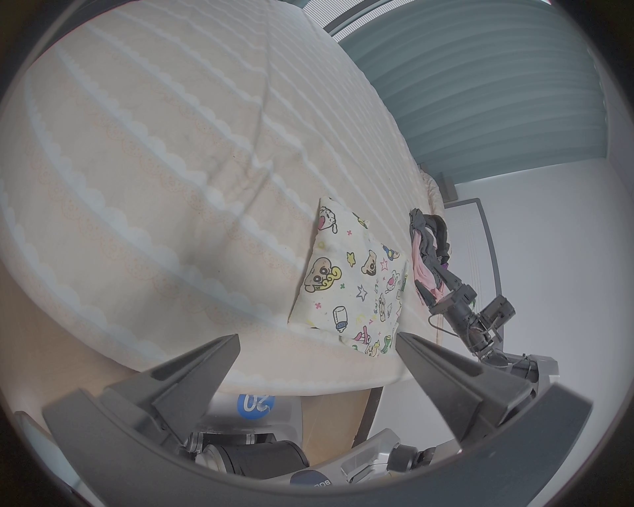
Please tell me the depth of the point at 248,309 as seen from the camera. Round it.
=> About 0.16 m.
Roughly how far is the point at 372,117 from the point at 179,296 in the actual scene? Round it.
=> ~0.83 m
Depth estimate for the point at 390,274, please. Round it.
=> 0.32 m or so.
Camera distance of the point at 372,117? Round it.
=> Estimated at 0.58 m.
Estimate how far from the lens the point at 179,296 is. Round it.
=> 0.12 m from the camera.
